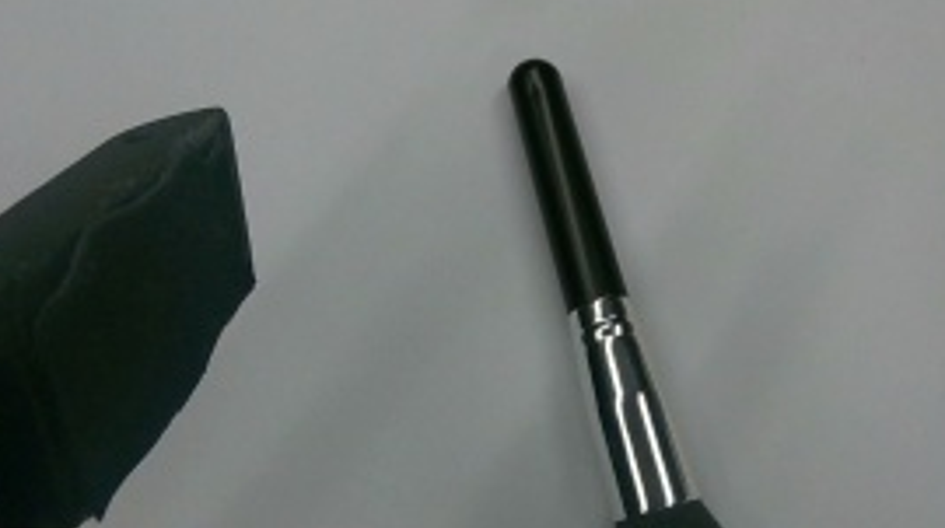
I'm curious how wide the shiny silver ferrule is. 1.6 cm.
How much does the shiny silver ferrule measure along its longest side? 4.9 cm.
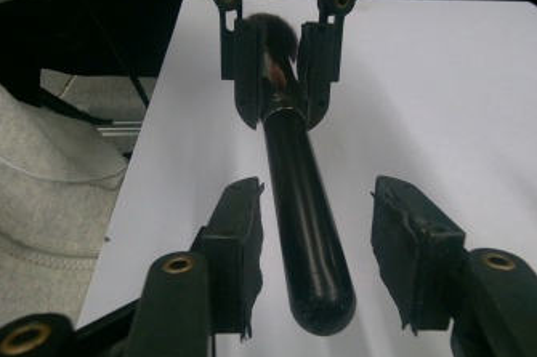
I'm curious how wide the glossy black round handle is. 1.4 cm.
